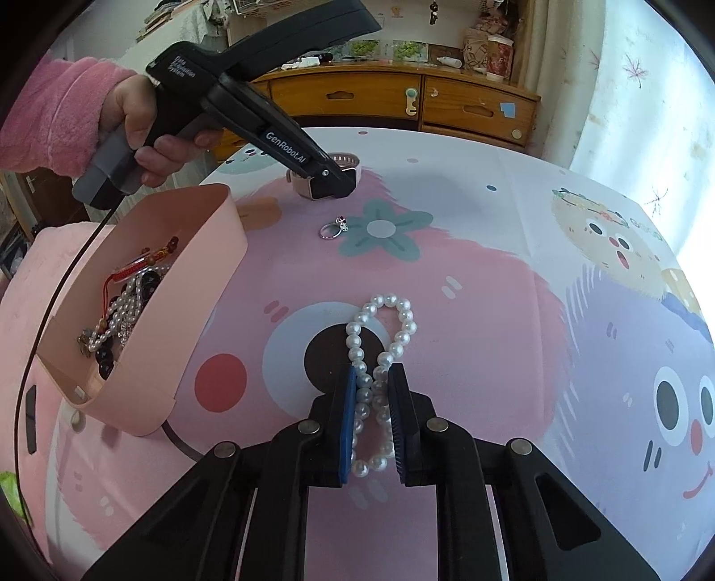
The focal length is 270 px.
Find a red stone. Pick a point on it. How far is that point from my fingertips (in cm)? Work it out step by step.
Where the fingertips would meet: at (371, 379), depth ≈ 12.9 cm
Red stone: at (332, 229), depth ≈ 20.0 cm
Ahead = object depth - fingertip depth = 20.0 - 12.9 = 7.1 cm
Right of the fingertips ≈ -2.9 cm
Down from the fingertips ≈ -9.3 cm
Distance = √(ahead² + right² + down²) = √(7.1² + (-2.9)² + (-9.3)²) = 12.1 cm
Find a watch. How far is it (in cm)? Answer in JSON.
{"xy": [346, 157], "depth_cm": 23.7}
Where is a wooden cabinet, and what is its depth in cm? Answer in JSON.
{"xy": [447, 103], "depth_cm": 64.1}
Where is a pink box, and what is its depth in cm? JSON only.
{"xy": [196, 286], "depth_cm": 13.7}
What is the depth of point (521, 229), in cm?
20.5
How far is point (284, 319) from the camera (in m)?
0.153
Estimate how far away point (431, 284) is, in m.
0.167
